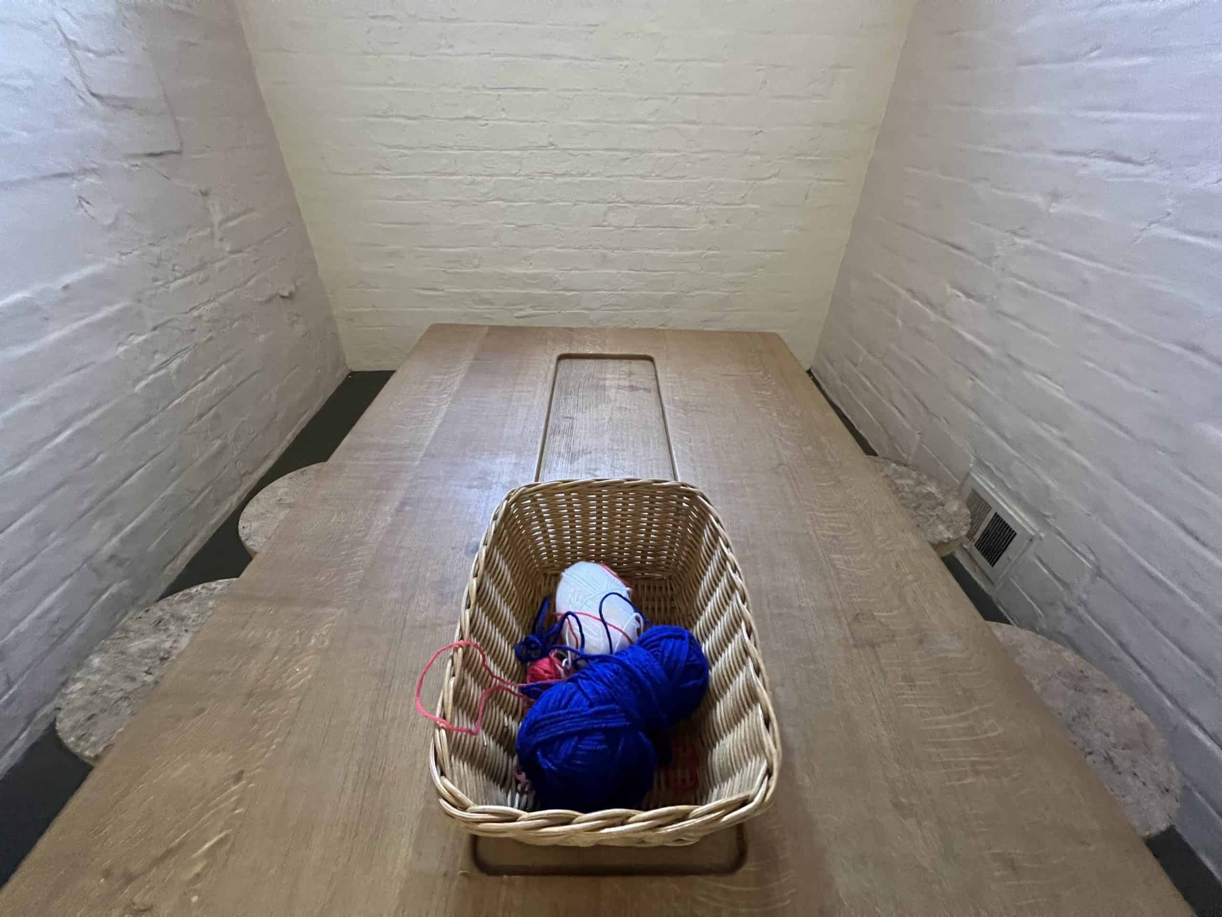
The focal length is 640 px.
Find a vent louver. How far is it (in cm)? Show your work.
Position in the image: (993, 531)
Edge pixels: (979, 472), (1000, 581)
Size in pixels = √((1000 − 979)² + (581 − 472)²) = 111 px
Actual size ≈ 19.2 cm
Depth = focal length × actual size ÷ size in pixels = 640 × 19.2 ÷ 111 = 110.7 cm
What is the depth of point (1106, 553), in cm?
88.7
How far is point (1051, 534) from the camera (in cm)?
98.8
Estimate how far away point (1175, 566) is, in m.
0.79
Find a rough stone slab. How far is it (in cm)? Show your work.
Position in the image: (1102, 726)
Edge pixels: (1005, 623), (1173, 819)
Size in pixels = √((1173 − 1005)² + (819 − 623)²) = 258 px
Actual size ≈ 26.6 cm
Depth = focal length × actual size ÷ size in pixels = 640 × 26.6 ÷ 258 = 66.0 cm
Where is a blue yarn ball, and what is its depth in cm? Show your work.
Position in the image: (612, 723)
Edge pixels: (537, 796), (695, 640)
Size in pixels = √((695 − 537)² + (796 − 640)²) = 222 px
Actual size ≈ 16.1 cm
Depth = focal length × actual size ÷ size in pixels = 640 × 16.1 ÷ 222 = 46.4 cm
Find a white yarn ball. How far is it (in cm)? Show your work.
Position in the image: (587, 603)
Edge pixels: (571, 566), (620, 648)
Size in pixels = √((620 − 571)² + (648 − 566)²) = 96 px
Actual size ≈ 8.9 cm
Depth = focal length × actual size ÷ size in pixels = 640 × 8.9 ÷ 96 = 59.3 cm
